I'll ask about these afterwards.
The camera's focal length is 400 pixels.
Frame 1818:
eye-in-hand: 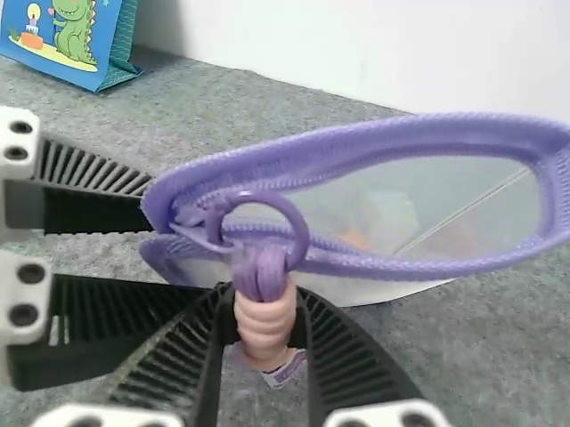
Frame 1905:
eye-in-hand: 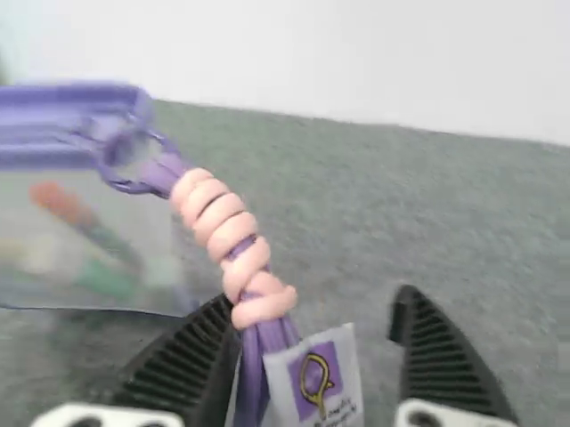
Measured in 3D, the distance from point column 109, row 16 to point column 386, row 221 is 0.391 m.
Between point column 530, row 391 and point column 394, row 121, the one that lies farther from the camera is point column 394, row 121.
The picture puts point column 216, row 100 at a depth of 0.528 m.
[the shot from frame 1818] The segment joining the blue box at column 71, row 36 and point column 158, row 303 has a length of 0.506 m.
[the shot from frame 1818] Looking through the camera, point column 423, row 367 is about 0.265 m away.
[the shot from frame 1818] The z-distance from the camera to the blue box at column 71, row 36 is 0.497 m.
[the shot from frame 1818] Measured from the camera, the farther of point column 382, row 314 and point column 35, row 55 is point column 35, row 55.
